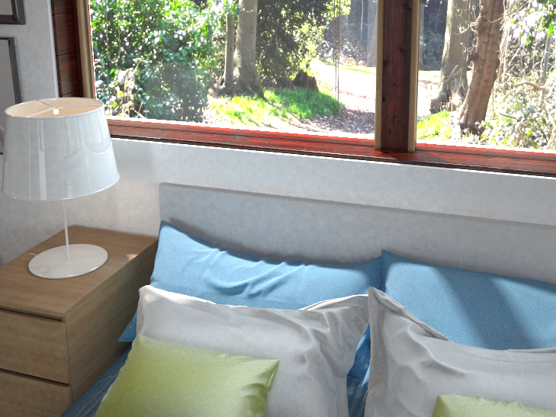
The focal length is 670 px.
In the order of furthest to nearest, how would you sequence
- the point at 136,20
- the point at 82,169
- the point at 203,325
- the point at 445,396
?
the point at 136,20, the point at 82,169, the point at 203,325, the point at 445,396

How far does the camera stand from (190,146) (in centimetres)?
256

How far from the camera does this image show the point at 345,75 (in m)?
2.40

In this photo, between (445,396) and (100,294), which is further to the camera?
(100,294)

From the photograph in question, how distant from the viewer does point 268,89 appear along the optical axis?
2520 mm

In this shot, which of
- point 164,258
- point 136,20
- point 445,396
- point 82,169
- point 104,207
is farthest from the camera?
point 104,207

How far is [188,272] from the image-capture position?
93.8 inches

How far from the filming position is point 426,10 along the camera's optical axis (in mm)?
2213

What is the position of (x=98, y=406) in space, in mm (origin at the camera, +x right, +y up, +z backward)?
(-534, -583, -2115)

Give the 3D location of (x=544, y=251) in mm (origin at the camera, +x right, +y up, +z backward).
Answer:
(870, -139, -2195)

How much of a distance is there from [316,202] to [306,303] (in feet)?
1.23

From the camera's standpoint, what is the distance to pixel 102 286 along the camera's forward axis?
2392mm

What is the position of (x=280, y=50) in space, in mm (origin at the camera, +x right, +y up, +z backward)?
(8, 591, -2448)

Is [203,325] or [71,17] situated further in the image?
[71,17]

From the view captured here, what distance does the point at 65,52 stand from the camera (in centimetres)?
269

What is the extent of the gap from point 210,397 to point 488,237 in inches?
40.8

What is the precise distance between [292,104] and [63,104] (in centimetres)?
86

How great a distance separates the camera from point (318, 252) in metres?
2.48

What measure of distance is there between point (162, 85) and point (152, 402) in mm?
1279

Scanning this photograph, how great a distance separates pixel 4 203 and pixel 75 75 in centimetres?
67

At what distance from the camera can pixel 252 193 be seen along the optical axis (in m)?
2.52

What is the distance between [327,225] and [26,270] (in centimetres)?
110

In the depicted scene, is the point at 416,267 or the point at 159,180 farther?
the point at 159,180
